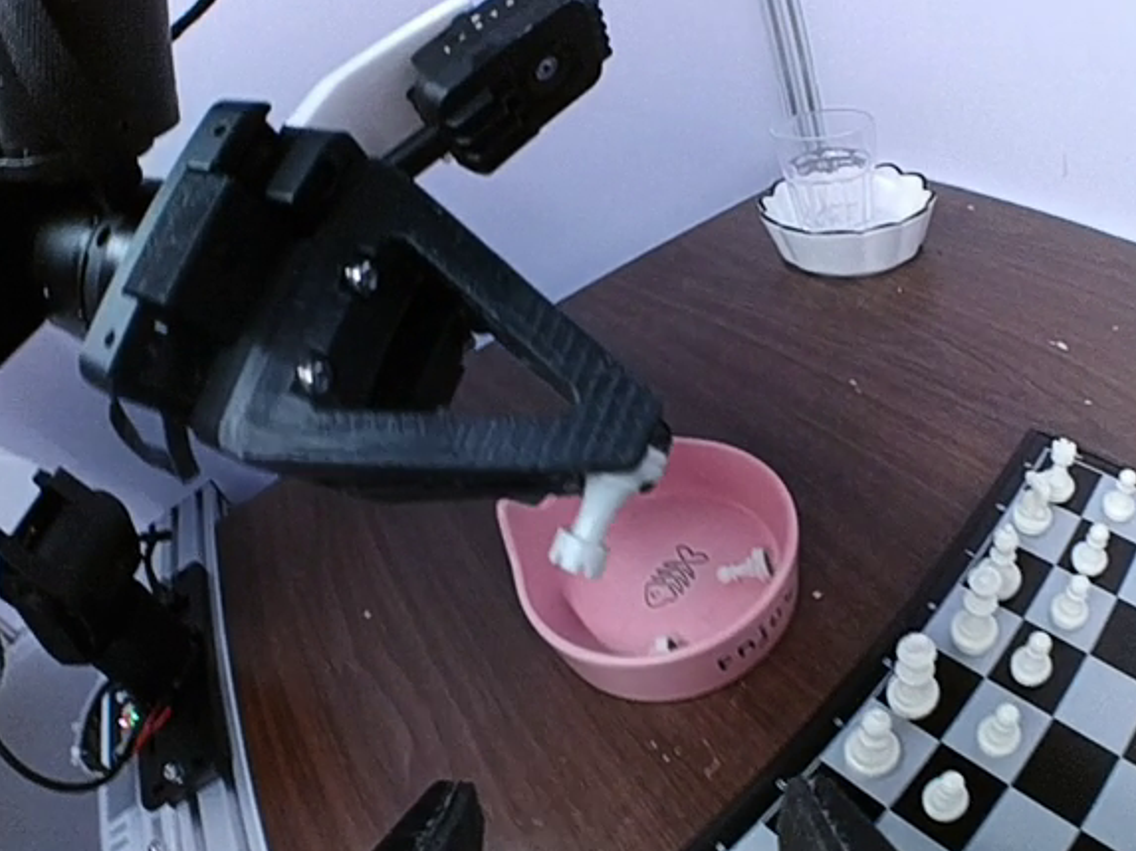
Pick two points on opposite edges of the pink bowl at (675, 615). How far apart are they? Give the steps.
Physical span ≈ 11.9 cm
Edge pixels: (529, 624), (799, 530)
Apparent span = sqrt((799 - 529)^2 + (624 - 530)^2) = 286 px
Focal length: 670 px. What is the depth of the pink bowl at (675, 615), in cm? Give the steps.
Depth = focal length * physical span / apparent span = 670 * 11.9 / 286 = 27.9 cm
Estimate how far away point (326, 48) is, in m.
0.420
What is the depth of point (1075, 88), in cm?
40.4
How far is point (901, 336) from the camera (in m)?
0.409
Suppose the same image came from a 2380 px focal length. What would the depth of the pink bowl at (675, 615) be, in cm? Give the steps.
Depth = focal length * physical span / apparent span = 2380 * 11.9 / 286 = 99.0 cm
